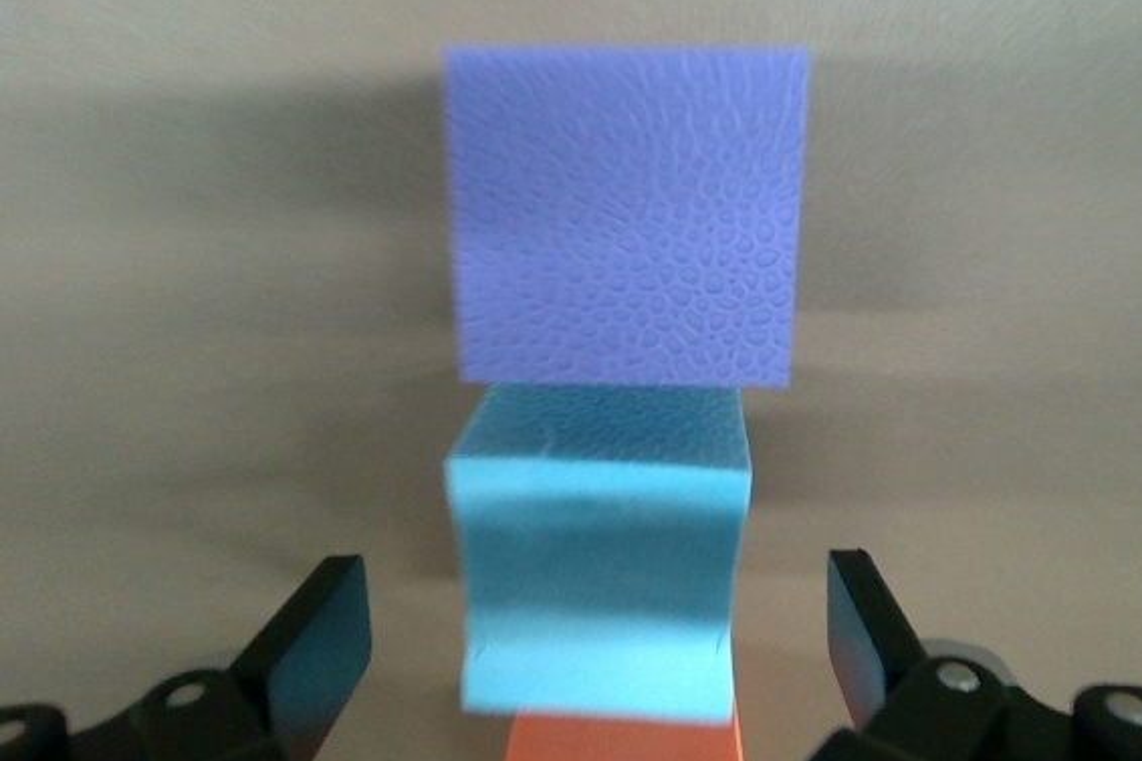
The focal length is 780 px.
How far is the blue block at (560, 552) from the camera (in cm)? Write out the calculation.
Physical span ~ 5.1 cm
Edge pixels: (463, 551), (738, 555)
Span in the image = sqrt((738 - 463)**2 + (555 - 551)**2) = 275 px
Distance = focal length * physical span / span in the image = 780 * 5.1 / 275 = 14.5 cm
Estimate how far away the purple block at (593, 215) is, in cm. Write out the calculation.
Physical span ~ 6.0 cm
Edge pixels: (455, 214), (798, 217)
Span in the image = sqrt((798 - 455)**2 + (217 - 214)**2) = 343 px
Distance = focal length * physical span / span in the image = 780 * 6.0 / 343 = 13.6 cm
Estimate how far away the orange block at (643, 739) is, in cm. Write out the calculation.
Physical span ~ 6.3 cm
Edge pixels: (511, 739), (739, 739)
Span in the image = 739 - 511 = 228 px
Distance = focal length * physical span / span in the image = 780 * 6.3 / 228 = 21.6 cm
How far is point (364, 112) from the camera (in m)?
0.191
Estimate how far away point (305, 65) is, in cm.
18.8
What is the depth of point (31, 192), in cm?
19.9
